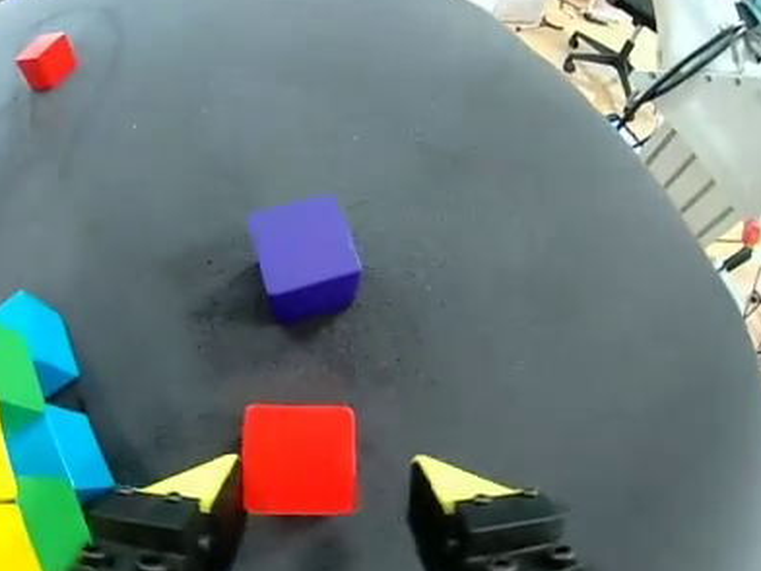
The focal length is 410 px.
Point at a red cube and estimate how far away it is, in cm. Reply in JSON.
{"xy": [301, 455], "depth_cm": 10.4}
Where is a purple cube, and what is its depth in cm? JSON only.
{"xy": [307, 259], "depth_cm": 12.5}
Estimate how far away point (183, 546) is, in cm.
6.5
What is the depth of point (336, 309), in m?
0.149
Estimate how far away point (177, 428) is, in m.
0.134
